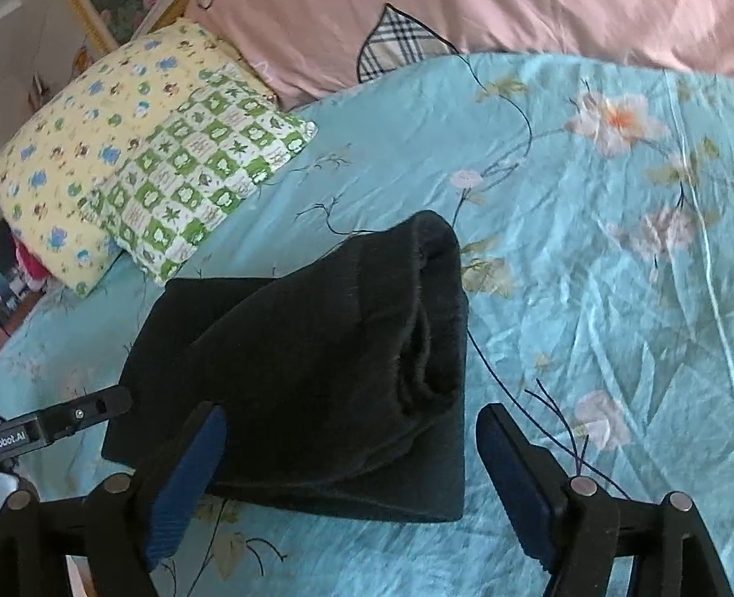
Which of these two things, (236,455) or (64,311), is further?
(64,311)

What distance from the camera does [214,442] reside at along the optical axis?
10.2 cm

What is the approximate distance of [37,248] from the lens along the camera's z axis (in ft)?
1.417

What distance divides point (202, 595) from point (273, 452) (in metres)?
0.124

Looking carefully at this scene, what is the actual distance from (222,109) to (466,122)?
0.383 meters

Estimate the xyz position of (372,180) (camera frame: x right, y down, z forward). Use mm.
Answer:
(6, -125, 390)

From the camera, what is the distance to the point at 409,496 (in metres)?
0.143

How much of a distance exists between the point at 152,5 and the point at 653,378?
1406 mm

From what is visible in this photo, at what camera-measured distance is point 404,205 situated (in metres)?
0.335

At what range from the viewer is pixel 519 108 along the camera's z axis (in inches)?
13.75

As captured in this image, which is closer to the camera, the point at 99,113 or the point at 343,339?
the point at 343,339

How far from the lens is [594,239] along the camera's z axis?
0.224m

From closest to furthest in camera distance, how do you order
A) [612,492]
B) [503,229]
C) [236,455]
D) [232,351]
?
[612,492] < [236,455] < [232,351] < [503,229]

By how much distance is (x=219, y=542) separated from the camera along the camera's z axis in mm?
187

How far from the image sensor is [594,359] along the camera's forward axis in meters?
0.175

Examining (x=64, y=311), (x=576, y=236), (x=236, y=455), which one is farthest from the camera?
(x=64, y=311)

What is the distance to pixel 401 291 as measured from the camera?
0.498ft

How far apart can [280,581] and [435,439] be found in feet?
0.391

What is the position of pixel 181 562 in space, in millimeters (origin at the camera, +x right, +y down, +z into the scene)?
(-119, 173, 182)

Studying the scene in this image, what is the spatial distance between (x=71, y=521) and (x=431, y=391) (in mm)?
120

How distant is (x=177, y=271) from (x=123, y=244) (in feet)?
0.395

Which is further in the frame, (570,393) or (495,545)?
(570,393)

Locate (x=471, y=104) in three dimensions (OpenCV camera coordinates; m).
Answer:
(0.124, -0.225, 0.391)
